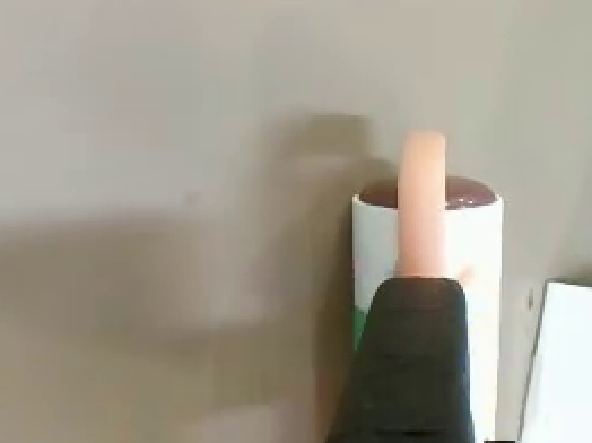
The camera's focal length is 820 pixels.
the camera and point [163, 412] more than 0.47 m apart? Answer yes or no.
No.

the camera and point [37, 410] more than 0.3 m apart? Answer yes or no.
No.

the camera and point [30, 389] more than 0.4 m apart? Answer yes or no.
No.

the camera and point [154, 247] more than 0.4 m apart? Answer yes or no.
No.

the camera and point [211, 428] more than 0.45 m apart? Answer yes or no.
No.

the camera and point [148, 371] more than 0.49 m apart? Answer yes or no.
No.

